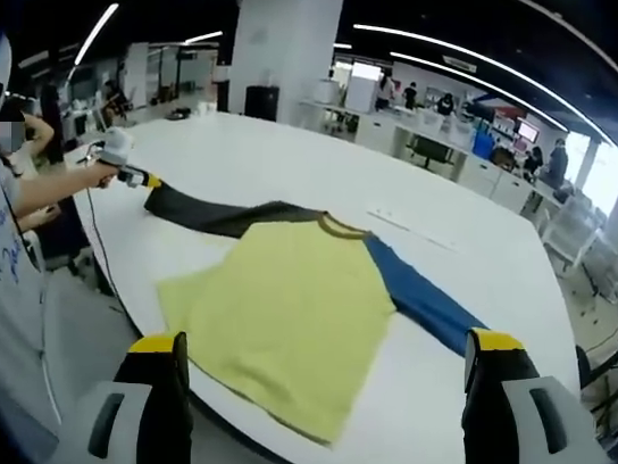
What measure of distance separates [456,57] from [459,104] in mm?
1361

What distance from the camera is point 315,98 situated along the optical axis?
2.507m

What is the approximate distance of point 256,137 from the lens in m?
1.071

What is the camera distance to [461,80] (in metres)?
4.539

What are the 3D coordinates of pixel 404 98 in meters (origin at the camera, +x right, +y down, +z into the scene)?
(2.616, -3.741, 5.572)

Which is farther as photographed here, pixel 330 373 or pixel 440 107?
pixel 440 107

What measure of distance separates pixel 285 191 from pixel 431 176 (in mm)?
704

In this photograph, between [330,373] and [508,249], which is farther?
[508,249]

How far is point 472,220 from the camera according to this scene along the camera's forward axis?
0.699m

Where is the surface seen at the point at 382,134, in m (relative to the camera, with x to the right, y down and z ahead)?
(0.745, -1.007, 2.260)

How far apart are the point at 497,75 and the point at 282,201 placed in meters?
6.708

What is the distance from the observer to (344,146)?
111.9 cm

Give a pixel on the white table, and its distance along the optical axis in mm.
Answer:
[308, 172], 798 mm

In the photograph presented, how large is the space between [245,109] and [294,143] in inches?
81.07

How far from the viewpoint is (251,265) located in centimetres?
42.7

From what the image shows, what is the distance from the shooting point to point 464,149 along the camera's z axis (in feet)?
6.323

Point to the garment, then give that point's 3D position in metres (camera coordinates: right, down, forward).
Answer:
(297, 297), at (-0.020, 0.107, 0.384)

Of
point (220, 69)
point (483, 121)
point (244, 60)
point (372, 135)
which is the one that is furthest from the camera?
point (483, 121)

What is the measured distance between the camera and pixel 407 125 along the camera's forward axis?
85.91 inches
